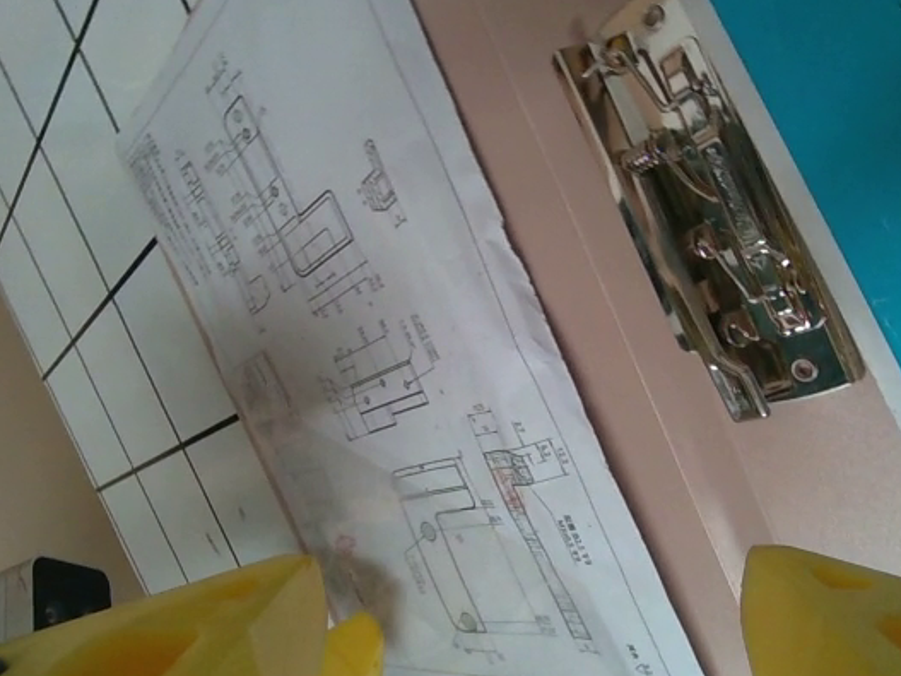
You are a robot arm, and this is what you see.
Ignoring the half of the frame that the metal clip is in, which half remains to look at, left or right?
left
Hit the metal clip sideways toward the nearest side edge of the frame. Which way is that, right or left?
right
